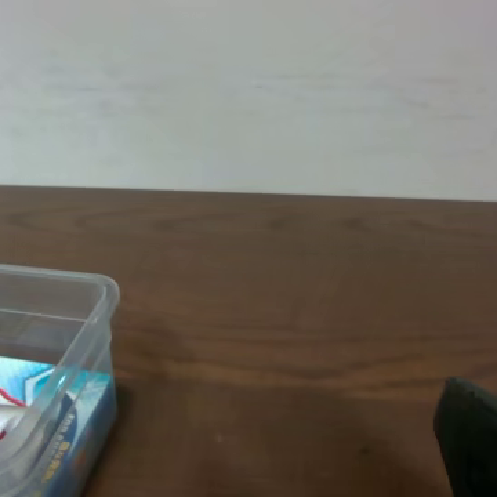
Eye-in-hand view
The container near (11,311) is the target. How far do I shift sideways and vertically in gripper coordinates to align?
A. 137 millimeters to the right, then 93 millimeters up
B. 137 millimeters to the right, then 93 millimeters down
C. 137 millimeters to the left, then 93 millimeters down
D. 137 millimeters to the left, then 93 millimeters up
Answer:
C.
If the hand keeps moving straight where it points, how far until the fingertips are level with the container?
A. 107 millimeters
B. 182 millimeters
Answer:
B.
